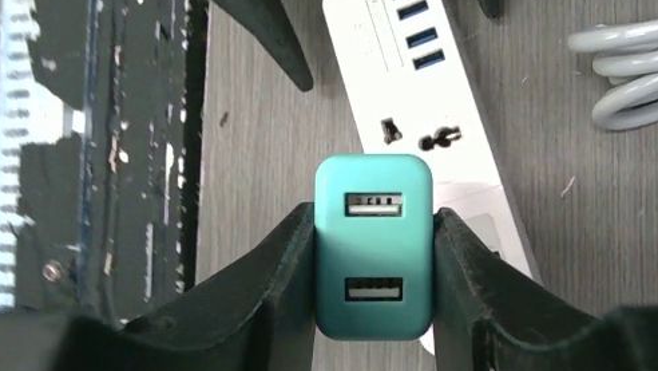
### Using a heat-style depth colormap where near is light and far is dark, would the white power strip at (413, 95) or the teal plug be the darker patch? Answer the white power strip or the teal plug. Format: JSON
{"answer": "the white power strip"}

### If pixel rows were numbered from the bottom of the photo upward, which of the teal plug or the white power strip would sit on a lower-numbered row? Format: JSON
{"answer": "the teal plug"}

